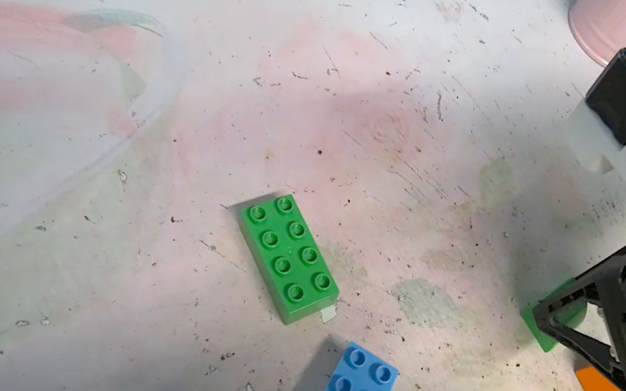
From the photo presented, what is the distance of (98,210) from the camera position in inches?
10.81

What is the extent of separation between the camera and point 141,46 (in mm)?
335

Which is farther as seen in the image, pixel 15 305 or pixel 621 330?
pixel 15 305

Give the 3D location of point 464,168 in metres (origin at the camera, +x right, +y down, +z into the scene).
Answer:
(0.115, -0.019, 0.331)

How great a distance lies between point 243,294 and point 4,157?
14.0 centimetres

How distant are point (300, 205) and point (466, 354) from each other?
13.8 cm

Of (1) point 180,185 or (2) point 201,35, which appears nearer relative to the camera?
(1) point 180,185

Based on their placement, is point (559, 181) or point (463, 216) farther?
point (559, 181)

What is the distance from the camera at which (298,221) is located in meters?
0.263

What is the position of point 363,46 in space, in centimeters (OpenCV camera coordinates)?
(4.3, -10.5, 37.3)

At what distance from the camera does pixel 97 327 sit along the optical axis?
24.3 cm

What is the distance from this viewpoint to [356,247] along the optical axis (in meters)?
0.285

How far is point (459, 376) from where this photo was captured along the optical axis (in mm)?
251

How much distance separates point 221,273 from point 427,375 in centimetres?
13.2

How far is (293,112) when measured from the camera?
1.081ft

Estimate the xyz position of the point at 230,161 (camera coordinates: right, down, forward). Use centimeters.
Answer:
(-4.8, -1.6, 30.2)

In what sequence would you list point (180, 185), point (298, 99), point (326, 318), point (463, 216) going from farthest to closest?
point (298, 99) > point (463, 216) > point (180, 185) > point (326, 318)

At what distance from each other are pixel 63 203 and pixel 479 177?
262 mm

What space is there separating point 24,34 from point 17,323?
16.8cm

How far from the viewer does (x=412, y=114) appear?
34.8cm

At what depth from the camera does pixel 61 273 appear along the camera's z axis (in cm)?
25.5

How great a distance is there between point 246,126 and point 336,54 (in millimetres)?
96

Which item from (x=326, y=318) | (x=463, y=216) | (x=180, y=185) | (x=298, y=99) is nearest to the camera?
(x=326, y=318)
